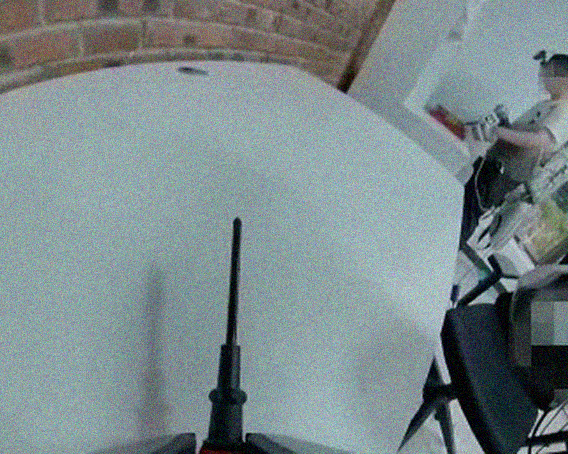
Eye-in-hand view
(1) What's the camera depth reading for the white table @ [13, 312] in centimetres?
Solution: 10.1
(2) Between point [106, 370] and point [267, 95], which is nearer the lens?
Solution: point [106, 370]
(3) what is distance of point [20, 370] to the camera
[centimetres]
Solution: 8.3
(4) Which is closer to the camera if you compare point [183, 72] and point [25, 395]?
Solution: point [25, 395]
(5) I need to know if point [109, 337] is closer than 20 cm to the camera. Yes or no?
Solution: yes
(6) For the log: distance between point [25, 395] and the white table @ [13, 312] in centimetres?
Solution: 5.4
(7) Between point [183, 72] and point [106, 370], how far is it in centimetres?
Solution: 53.1
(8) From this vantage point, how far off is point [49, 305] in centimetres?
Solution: 11.6
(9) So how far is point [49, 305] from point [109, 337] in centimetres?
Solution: 4.5
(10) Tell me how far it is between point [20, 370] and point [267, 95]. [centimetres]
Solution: 56.6
